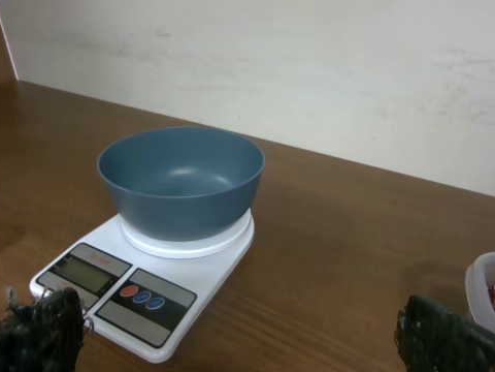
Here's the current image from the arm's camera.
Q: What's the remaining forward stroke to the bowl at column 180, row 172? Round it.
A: About 32 centimetres
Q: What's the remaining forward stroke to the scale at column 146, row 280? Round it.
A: About 17 centimetres
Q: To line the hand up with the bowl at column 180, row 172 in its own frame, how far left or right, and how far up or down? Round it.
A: Left by 8 centimetres and down by 9 centimetres
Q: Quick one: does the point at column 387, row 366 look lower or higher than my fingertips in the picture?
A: Lower
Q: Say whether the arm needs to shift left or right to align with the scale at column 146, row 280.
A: Left
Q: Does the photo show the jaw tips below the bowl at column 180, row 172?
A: Yes
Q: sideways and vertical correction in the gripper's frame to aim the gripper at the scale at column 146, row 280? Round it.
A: Left by 9 centimetres and down by 13 centimetres
